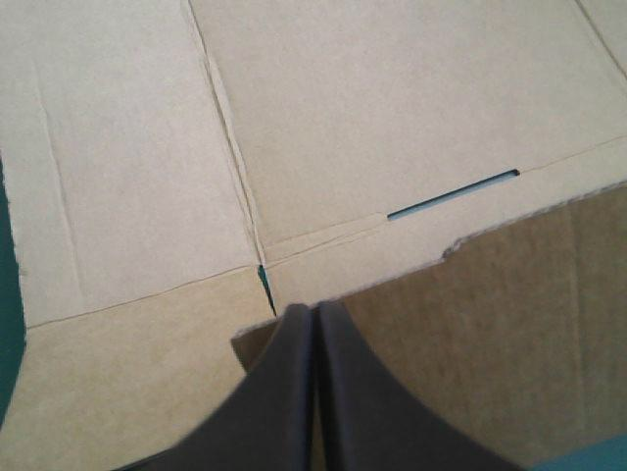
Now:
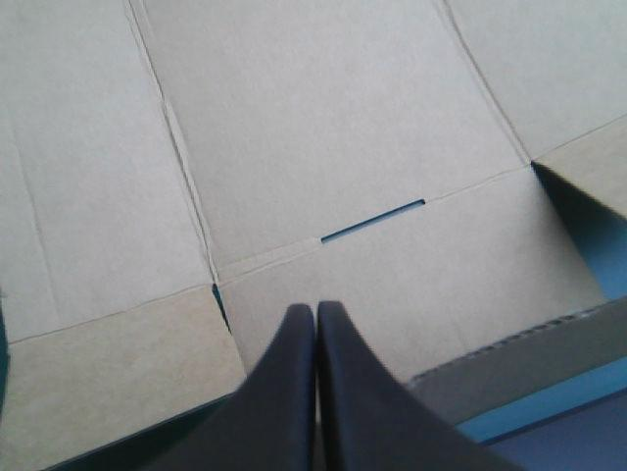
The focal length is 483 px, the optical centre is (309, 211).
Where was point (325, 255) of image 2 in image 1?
[393, 234]
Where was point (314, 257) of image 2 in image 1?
[379, 236]
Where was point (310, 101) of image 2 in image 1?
[376, 53]
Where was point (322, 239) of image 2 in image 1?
[389, 216]
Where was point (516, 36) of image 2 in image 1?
out of view
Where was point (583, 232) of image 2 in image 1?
out of view
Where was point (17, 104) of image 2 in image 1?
[45, 60]
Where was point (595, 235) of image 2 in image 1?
out of view
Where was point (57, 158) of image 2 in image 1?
[87, 119]
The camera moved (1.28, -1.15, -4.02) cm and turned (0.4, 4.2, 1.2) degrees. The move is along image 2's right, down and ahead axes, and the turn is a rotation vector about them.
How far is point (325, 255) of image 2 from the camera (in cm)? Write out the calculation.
In image 1: (393, 234)
Lens distortion: small
Without the rotation = (393, 234) rotated by (-0.4, -4.2, -1.2) degrees = (357, 236)
Parallax in x = 357 − 325 = 32 px
Pixels from centre = 357 − 309 = 48 px
Depth = (focal length × move right − pixels from centre × move ahead) / parallax = (483 × 1.28 − 48 × (-4.02)) / 32 = (618.24 − (-192.96)) / 32 = 811.2 / 32 = 25.4 cm
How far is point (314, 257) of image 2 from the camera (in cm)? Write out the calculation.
In image 1: (379, 236)
Lens distortion: small
Without the rotation = (379, 236) rotated by (-0.4, -4.2, -1.2) degrees = (344, 238)
Parallax in x = 344 − 314 = 30 px
Pixels from centre = 344 − 309 = 35 px
Depth = (focal length × move right − pixels from centre × move ahead) / parallax = (483 × 1.28 − 35 × (-4.02)) / 30 = (618.24 − (-140.7)) / 30 = 758.94 / 30 = 25.3 cm
